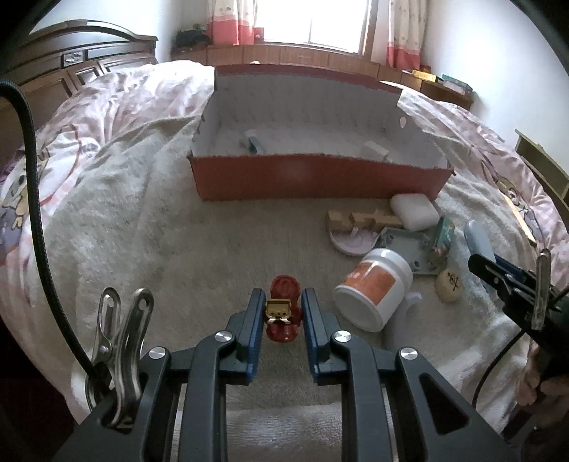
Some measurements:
how far away is the red box @ x=313, y=181 from the camera in this shot
In centimetres, please.
Answer: 19 cm
Please report the distance between the lens and the small red toy @ x=283, y=309. In centimetres, please.
Answer: 11 cm
Which is closest to the camera between the surface at x=200, y=415 and the surface at x=393, y=175?
Answer: the surface at x=200, y=415
Can you estimate how far the surface at x=357, y=193 is from the red box @ x=313, y=181, in centimetres?
Answer: 5 cm
